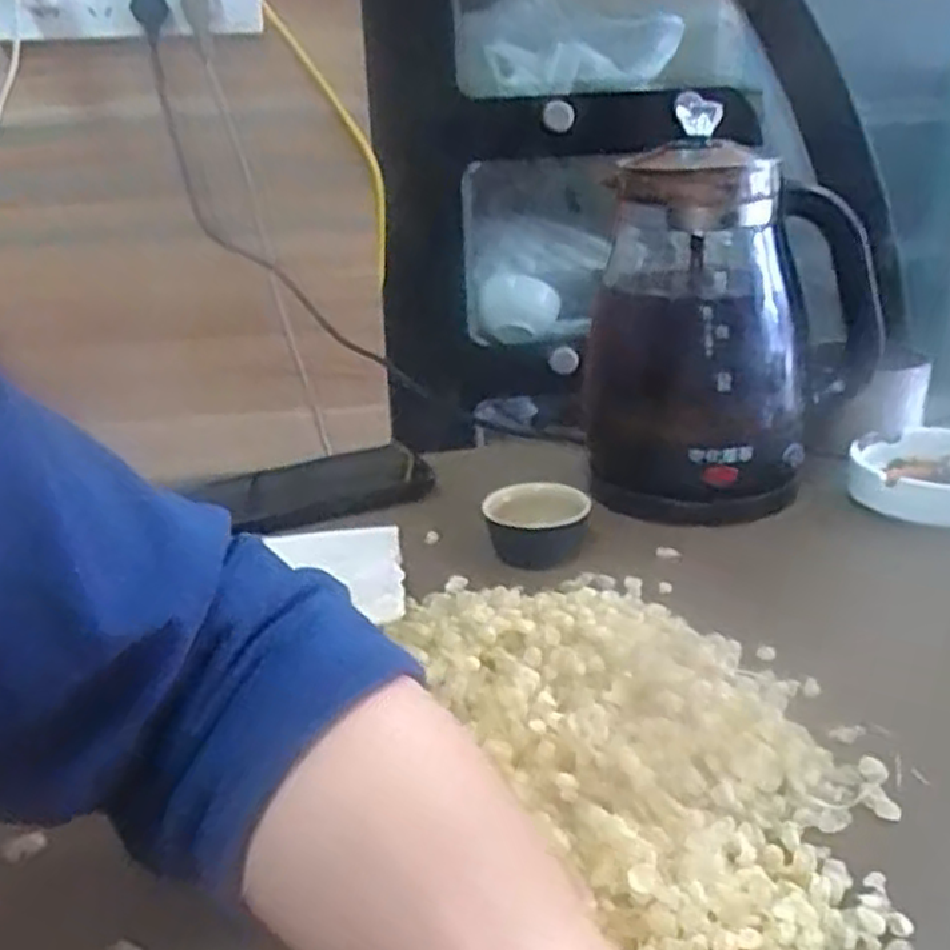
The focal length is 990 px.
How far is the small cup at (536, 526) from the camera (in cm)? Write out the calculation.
Edges: (481, 508), (592, 508)
Physical span: about 6.0 cm
Span in the image = 592 - 481 = 111 px
Depth = focal length * physical span / span in the image = 990 * 6.0 / 111 = 53.5 cm
